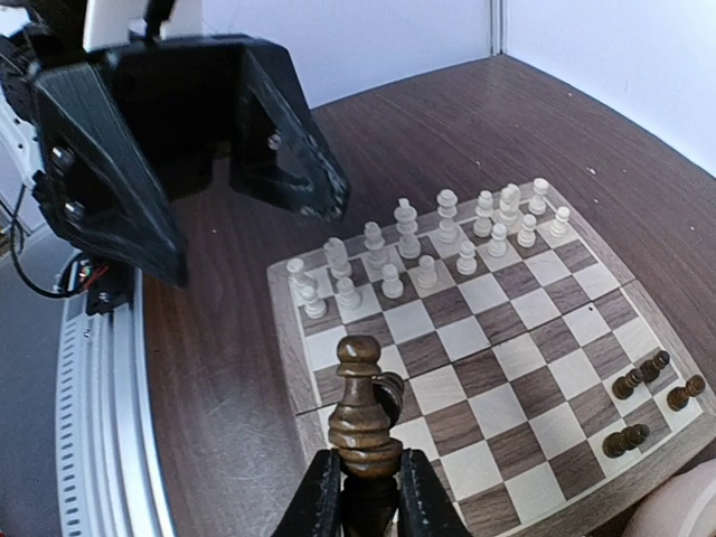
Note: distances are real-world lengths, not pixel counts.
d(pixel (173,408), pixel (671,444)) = 381 millimeters
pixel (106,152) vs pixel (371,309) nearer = pixel (106,152)
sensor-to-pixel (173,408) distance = 280 millimeters
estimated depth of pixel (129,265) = 396 millimeters
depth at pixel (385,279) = 276 millimeters
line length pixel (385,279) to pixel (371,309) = 27 millimeters
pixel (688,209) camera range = 325 millimeters
